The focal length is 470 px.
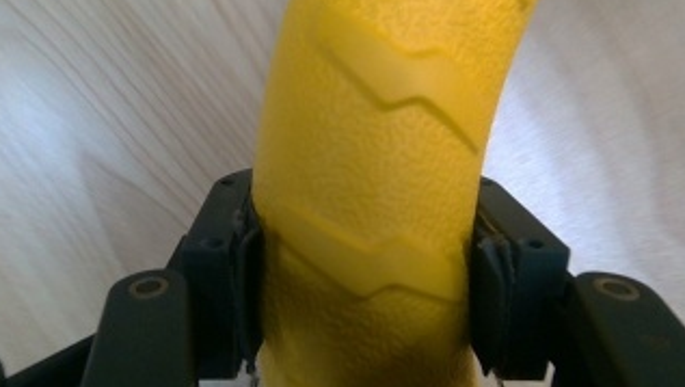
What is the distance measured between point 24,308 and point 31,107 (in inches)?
2.37

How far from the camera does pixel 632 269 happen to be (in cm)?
13.6

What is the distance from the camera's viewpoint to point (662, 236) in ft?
0.441

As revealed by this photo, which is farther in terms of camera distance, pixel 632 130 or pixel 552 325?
pixel 632 130

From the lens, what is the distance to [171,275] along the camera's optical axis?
0.230 feet

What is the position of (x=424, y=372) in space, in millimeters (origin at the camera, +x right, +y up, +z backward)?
(13, -28, -74)

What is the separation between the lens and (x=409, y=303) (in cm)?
7.1

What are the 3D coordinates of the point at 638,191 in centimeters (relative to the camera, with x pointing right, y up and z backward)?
(8.0, 0.1, -13.3)

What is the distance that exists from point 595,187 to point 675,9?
0.163 ft

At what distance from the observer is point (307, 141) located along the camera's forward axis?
2.66 inches

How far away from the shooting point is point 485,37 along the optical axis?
65 millimetres

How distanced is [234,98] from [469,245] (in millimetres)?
78

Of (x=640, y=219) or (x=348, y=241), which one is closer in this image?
(x=348, y=241)

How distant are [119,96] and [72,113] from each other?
1.5cm

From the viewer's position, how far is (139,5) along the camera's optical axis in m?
0.124

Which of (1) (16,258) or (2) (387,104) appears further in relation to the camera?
(1) (16,258)

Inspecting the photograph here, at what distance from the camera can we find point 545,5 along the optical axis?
0.125 metres
